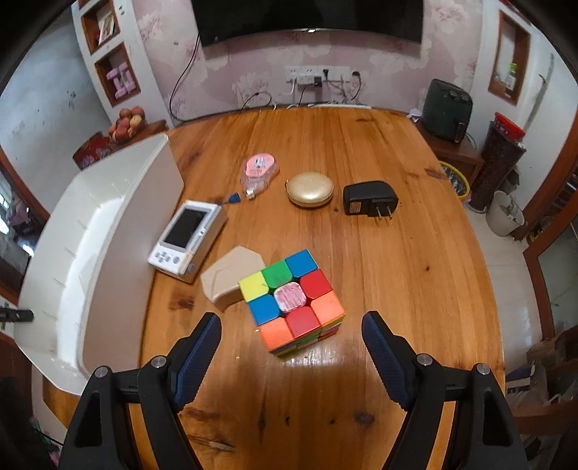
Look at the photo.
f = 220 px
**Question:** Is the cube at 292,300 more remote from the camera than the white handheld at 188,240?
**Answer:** no

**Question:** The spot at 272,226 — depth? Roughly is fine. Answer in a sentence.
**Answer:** That's 0.25 m.

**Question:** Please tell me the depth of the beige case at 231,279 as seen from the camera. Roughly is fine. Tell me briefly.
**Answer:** Somewhere near 0.19 m.

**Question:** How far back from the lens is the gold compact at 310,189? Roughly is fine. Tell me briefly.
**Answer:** About 0.25 m.

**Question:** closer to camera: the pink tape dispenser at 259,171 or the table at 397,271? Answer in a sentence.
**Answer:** That would be the table.

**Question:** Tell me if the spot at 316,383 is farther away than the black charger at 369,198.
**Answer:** no

